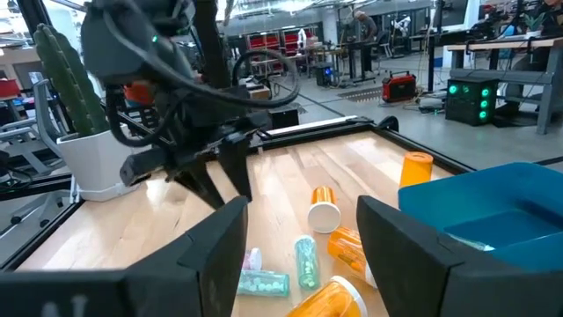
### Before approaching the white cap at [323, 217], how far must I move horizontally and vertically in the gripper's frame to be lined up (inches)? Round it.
right: 2 in; down: 6 in

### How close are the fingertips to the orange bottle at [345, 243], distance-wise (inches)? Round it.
approximately 9 in

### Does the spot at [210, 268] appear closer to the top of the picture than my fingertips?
no

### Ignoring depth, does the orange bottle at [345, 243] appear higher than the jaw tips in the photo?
no

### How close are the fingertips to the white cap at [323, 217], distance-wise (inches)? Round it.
approximately 12 in

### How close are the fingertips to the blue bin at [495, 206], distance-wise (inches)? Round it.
approximately 15 in

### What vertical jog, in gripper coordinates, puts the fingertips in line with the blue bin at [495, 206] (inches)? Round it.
down: 5 in

